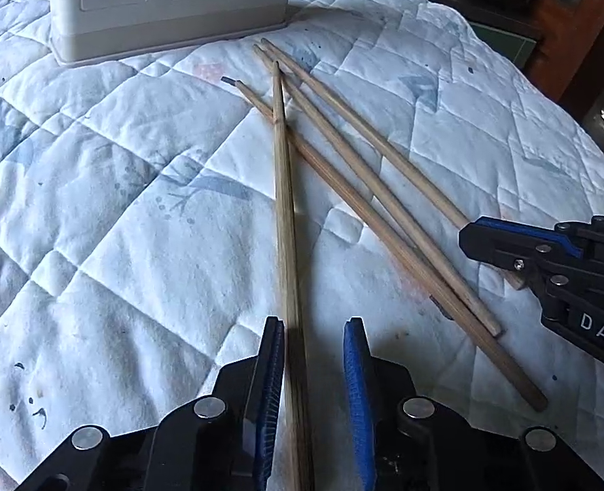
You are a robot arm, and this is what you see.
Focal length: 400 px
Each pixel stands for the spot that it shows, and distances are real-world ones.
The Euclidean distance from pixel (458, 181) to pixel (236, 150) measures 0.132 m.
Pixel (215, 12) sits 0.254 m from the camera.
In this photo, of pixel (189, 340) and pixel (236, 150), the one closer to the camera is pixel (189, 340).
